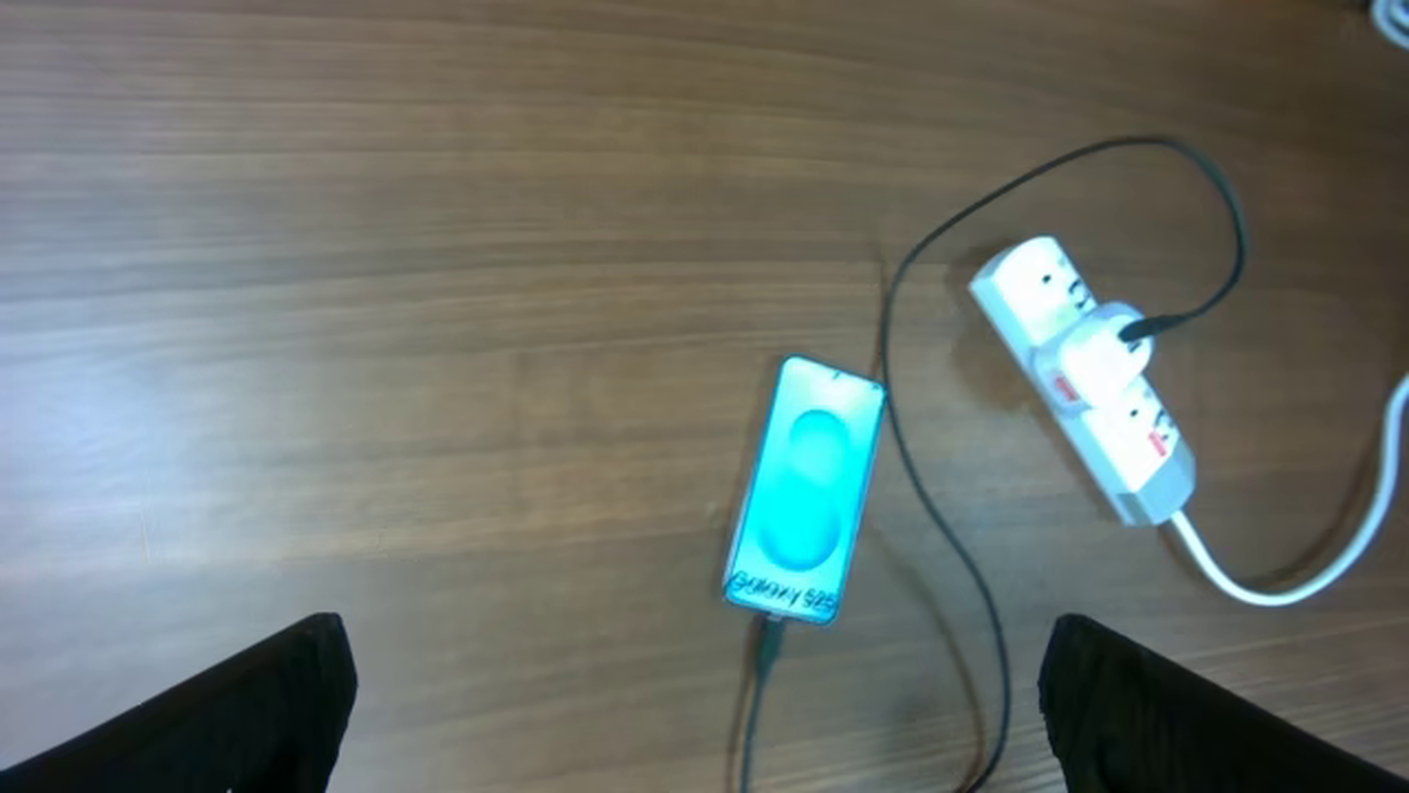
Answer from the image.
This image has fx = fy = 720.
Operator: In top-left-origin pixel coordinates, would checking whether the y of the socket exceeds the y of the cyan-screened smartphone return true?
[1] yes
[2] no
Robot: [2] no
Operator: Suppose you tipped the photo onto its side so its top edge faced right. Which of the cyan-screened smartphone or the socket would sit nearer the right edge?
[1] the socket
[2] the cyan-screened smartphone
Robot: [1] the socket
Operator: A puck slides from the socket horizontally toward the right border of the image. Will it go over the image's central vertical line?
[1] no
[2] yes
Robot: [1] no
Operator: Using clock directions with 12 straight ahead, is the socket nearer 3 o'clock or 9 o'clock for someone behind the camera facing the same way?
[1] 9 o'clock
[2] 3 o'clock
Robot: [2] 3 o'clock
